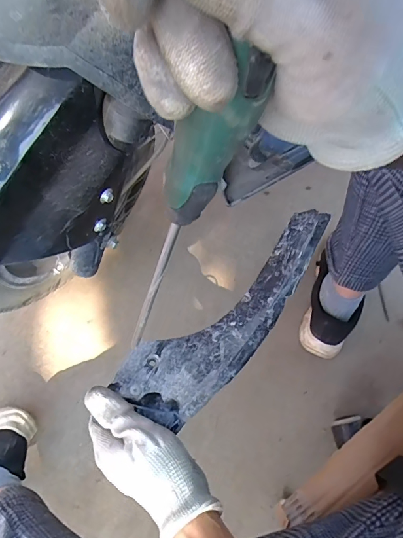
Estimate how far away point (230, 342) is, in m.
0.320
